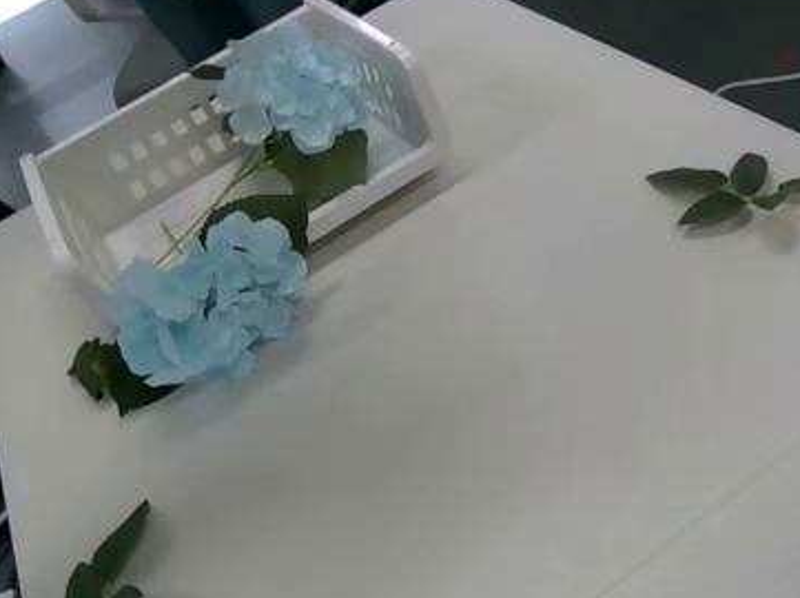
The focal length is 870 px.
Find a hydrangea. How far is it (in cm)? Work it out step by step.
Pixel: (211, 313)
Opposite edges: (121, 351), (304, 262)
Apparent span = sqrt((304 - 121)**2 + (351 - 262)**2) = 203 px
Real span ~ 16.7 cm
Depth = focal length * real span / apparent span = 870 * 16.7 / 203 = 71.6 cm
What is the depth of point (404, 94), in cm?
83.9
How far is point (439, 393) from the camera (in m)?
0.664
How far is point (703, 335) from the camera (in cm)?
62.6
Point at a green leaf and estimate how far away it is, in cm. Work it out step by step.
Pixel: (118, 550)
Opposite edges: (98, 579), (145, 501)
Apparent span = sqrt((145 - 98)**2 + (579 - 501)**2) = 91 px
Real span ~ 6.5 cm
Depth = focal length * real span / apparent span = 870 * 6.5 / 91 = 62.1 cm
